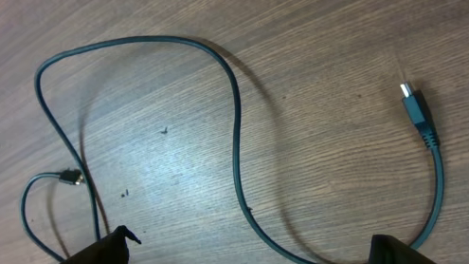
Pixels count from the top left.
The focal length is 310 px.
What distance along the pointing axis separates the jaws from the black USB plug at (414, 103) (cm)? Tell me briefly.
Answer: Something like 13.6 cm.
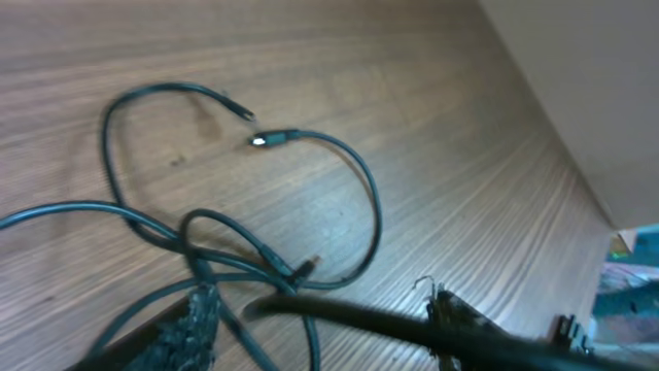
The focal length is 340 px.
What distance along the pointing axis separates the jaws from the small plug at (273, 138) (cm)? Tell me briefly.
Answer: Something like 22.0 cm.
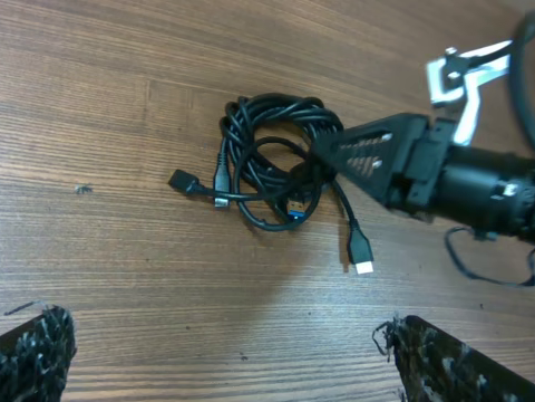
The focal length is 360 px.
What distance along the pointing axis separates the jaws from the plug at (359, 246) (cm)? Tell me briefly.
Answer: Something like 22.6 cm.
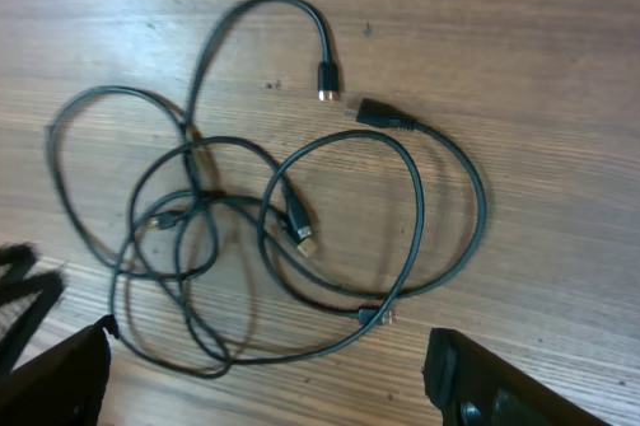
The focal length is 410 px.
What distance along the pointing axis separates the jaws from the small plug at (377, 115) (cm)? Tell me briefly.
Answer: Something like 22.7 cm.
